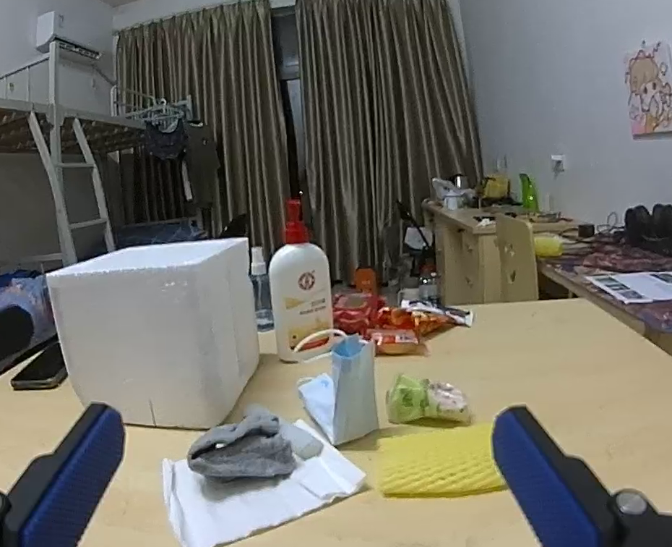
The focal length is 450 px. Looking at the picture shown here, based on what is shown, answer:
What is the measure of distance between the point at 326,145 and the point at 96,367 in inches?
141.10

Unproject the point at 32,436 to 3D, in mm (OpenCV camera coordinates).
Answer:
(-314, 171, 360)

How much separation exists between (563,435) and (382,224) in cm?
351.7

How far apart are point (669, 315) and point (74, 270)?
32.44 inches

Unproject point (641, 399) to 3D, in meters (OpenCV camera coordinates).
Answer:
(0.319, 0.127, 0.366)

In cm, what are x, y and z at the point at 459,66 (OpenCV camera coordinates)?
(111.2, -182.8, 352.3)

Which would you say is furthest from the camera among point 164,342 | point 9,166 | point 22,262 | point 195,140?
point 195,140

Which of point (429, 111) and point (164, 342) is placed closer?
point (164, 342)

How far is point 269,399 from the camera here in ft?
1.50

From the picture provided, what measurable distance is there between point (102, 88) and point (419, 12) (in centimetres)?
307.7

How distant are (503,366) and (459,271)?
2200 mm

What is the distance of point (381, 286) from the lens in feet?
12.38

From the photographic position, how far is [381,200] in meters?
3.78

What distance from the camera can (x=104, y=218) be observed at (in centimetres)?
206.1

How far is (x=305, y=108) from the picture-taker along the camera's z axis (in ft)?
12.20

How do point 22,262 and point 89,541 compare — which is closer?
point 89,541

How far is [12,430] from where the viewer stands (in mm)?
365

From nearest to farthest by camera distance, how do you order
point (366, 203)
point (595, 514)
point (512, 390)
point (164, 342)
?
point (595, 514)
point (164, 342)
point (512, 390)
point (366, 203)

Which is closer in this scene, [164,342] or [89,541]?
[89,541]

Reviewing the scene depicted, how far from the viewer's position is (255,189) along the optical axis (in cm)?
388.7

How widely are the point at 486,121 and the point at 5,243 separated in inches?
147.49

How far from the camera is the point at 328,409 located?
394 millimetres

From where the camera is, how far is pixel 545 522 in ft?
0.26
